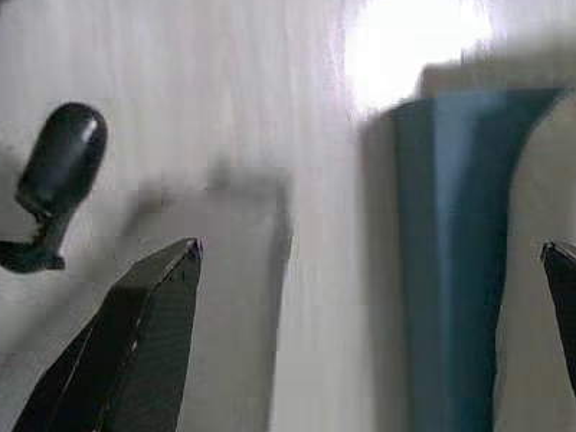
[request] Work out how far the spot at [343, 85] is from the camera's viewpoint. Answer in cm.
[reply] 62.0 cm.
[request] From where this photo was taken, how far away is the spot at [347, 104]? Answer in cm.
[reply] 62.4 cm.
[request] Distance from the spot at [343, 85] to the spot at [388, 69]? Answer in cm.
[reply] 5.0 cm.
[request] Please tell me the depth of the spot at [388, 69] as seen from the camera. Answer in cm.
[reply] 61.3 cm.
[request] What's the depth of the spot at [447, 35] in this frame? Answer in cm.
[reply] 60.1 cm.
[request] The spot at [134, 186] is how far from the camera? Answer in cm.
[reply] 64.0 cm.
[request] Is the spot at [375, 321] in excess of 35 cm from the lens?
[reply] Yes.
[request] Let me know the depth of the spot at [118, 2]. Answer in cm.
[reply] 60.5 cm.
